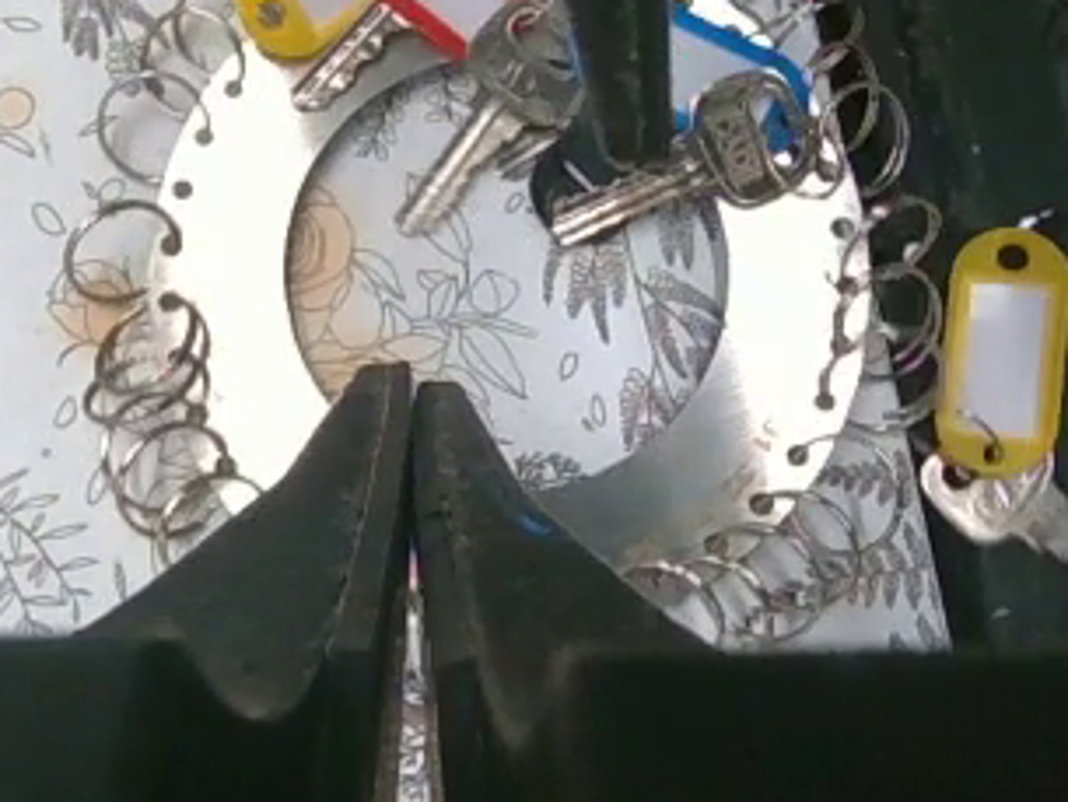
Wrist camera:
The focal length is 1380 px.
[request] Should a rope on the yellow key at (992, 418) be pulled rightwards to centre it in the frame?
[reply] no
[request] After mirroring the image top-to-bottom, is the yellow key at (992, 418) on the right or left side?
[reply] right
